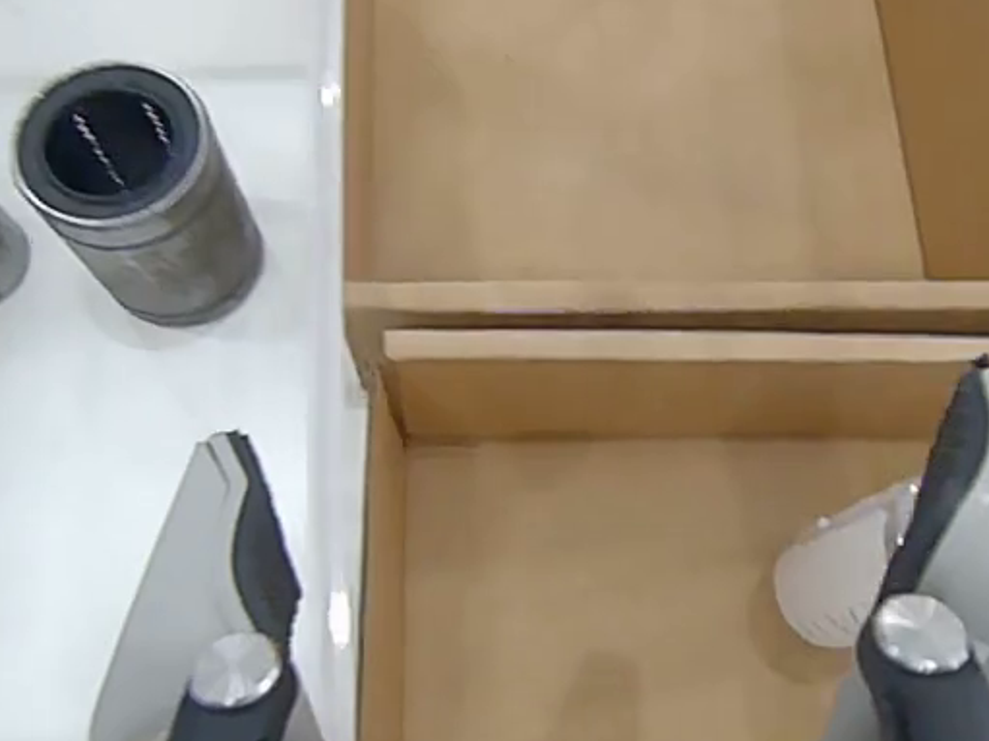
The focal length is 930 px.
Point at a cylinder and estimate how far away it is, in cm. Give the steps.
Location: (173, 207)
Edge pixels: (74, 74), (199, 323)
Apparent size = sqrt((199 - 74)^2 + (323 - 74)^2) = 279 px
Real size ≈ 8.0 cm
Distance = focal length * real size / apparent size = 930 * 8.0 / 279 = 26.7 cm
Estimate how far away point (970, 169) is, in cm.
31.9
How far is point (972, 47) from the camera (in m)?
0.32
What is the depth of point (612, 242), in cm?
33.1
